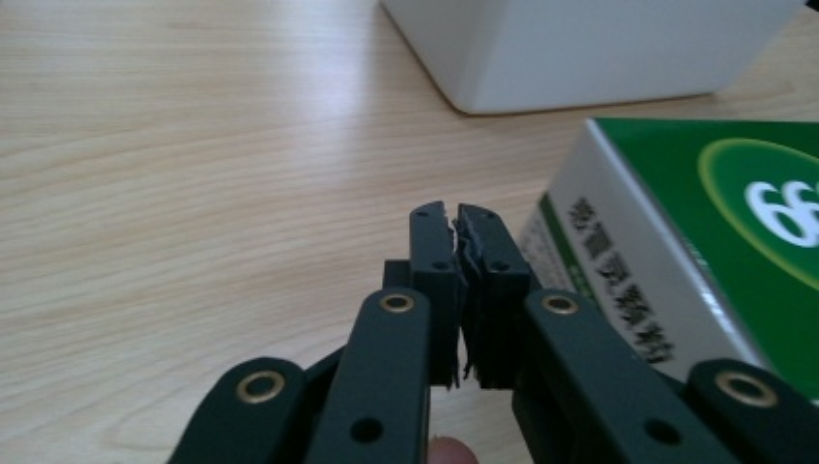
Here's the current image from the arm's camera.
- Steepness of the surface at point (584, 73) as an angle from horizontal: 86°
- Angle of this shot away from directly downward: 40°
